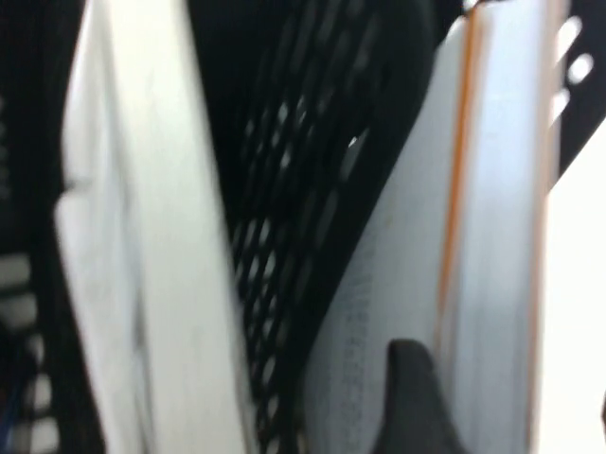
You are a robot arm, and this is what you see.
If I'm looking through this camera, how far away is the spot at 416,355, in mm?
103
